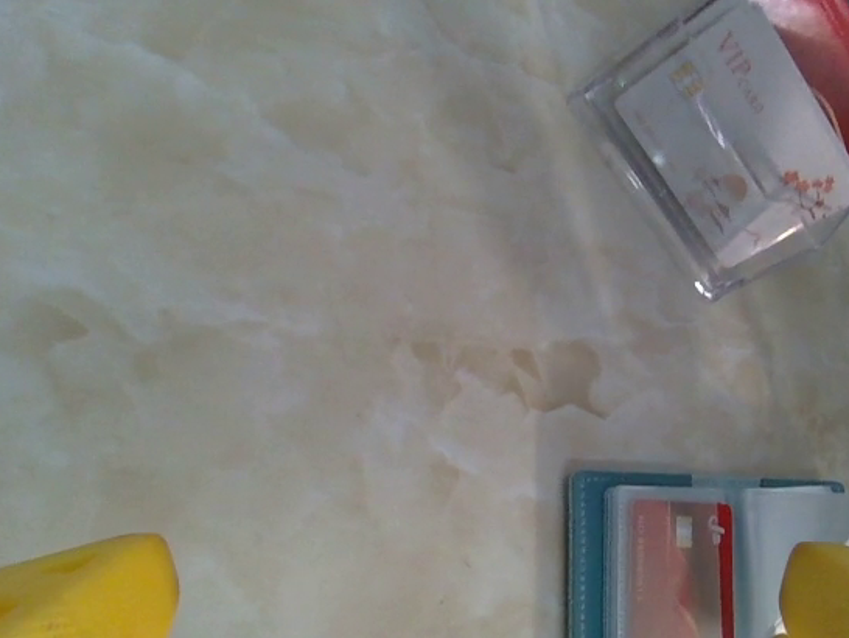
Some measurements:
> If pixel rows were numbered from the bottom of the photo upward, which of the white VIP card at (726, 117) or the red card at (803, 0) would sit on a lower-numbered row?
the white VIP card
> Gripper yanks the red card at (803, 0) sideways, camera view: which way does it go, left or right?
left
> Which half of the frame is the better place to drop a tool that must not touch the white VIP card at (726, 117), right or left?
left
